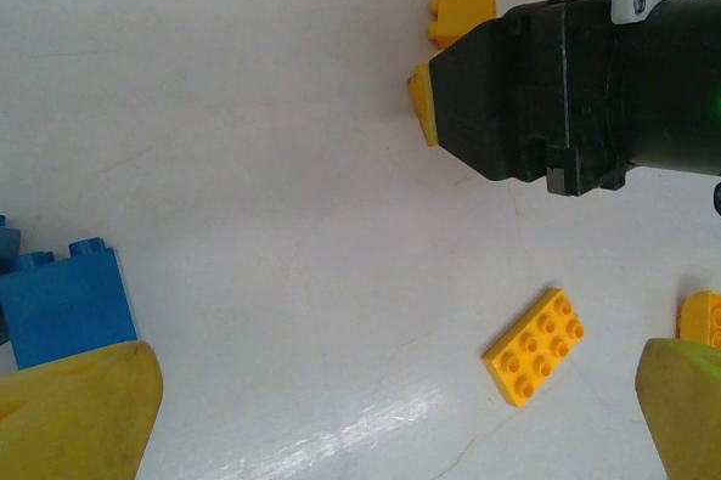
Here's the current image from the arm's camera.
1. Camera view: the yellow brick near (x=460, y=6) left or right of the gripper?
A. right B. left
A
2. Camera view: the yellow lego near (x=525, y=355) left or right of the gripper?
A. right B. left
A
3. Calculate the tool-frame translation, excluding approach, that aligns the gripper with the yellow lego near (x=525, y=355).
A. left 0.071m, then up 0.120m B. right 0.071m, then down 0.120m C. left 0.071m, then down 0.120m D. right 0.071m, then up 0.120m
B
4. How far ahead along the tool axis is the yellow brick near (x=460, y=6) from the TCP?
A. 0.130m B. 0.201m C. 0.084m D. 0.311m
B
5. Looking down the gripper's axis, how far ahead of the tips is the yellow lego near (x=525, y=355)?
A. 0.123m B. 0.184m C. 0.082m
A
